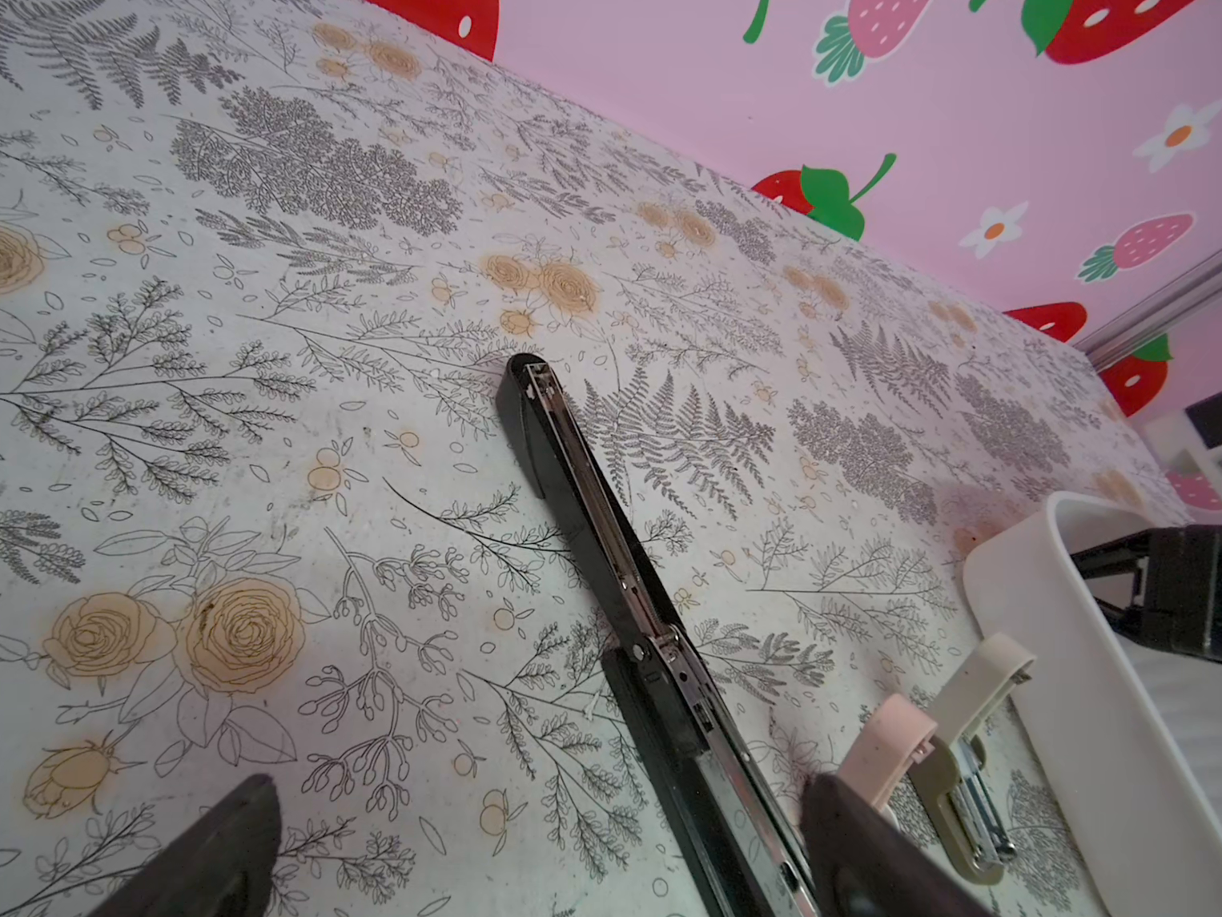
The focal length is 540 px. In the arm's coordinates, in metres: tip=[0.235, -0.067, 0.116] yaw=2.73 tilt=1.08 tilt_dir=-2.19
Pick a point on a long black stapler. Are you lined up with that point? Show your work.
Long black stapler: at (638, 625)
Going straight down, the gripper lands at: (420, 837)
Offset right in the picture ≈ 0.077 m
Offset up in the picture ≈ 0.069 m
Picture right, in the arm's axes = (cos(yaw), sin(yaw)) = (cos(2.73), sin(2.73)) = (-0.916, 0.400)
Picture up, in the arm's axes = (-sin(yaw), cos(yaw)) = (-0.400, -0.916)
Move = offset right * picture right + offset up * picture up = 0.077 * (-0.916, 0.400) + 0.069 * (-0.400, -0.916) = (-0.098, -0.032) m
Target = tip + move = (0.235, -0.067) + (-0.098, -0.032) = (0.137, -0.099) m
Distance to move = sqrt((-0.098)^2 + (-0.032)^2) = 0.103 m
Lined up (within 0.02 m)? 0.103 >= 0.02, so no
